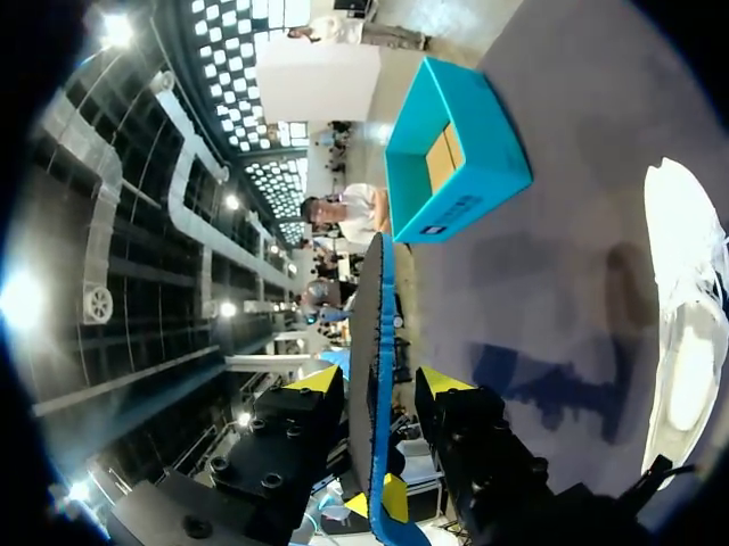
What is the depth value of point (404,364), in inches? Point (404,364) sits about 137.0 in away.
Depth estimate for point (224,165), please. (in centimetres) That's 538.0 cm.
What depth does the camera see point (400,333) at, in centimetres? I'd estimate 360.9 cm.
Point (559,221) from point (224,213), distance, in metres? 7.585 m or so.
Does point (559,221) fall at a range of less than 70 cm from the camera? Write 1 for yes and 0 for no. 1
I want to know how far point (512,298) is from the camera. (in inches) Close to 15.3 in.
